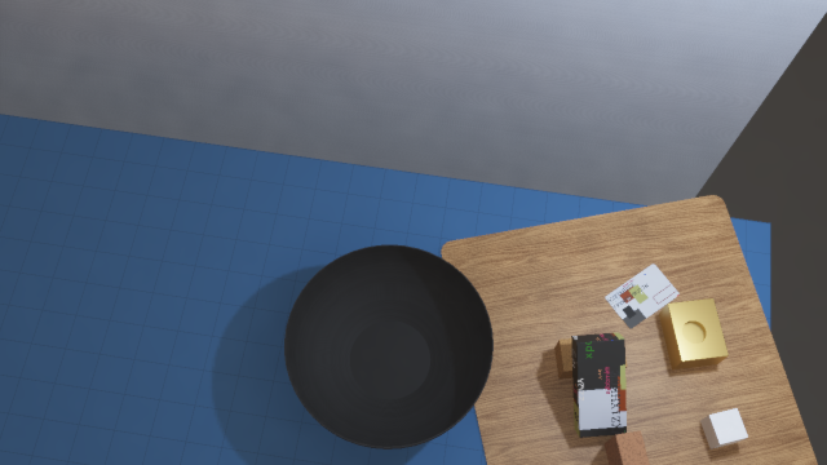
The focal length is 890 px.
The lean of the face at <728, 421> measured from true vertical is 90 degrees.
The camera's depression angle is 67 degrees.
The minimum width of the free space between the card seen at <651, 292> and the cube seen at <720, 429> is 0.14 meters.
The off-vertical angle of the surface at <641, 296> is 90 degrees.
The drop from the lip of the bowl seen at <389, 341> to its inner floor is 0.08 meters.
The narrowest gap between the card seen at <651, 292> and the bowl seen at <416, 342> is 0.18 meters.
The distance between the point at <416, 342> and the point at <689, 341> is 0.35 meters.
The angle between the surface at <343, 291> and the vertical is 47 degrees.
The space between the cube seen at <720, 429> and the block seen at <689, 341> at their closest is 0.06 meters.
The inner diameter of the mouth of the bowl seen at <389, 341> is 0.25 meters.
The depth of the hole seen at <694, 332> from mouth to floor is 0.01 meters.
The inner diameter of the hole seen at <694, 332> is 0.03 meters.
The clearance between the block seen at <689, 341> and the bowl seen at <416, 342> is 0.24 meters.
